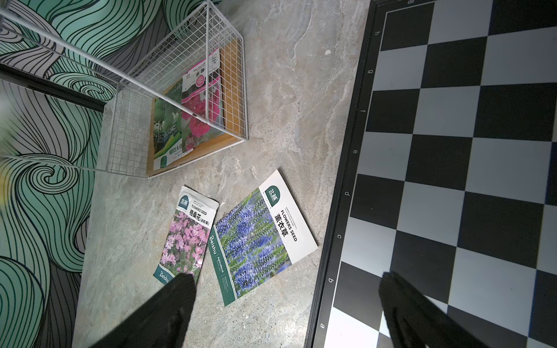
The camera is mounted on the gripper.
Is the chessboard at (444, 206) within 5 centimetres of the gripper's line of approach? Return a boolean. false
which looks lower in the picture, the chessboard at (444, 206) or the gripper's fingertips The gripper's fingertips are lower in the picture.
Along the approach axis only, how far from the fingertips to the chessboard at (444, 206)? Something like 67 millimetres.
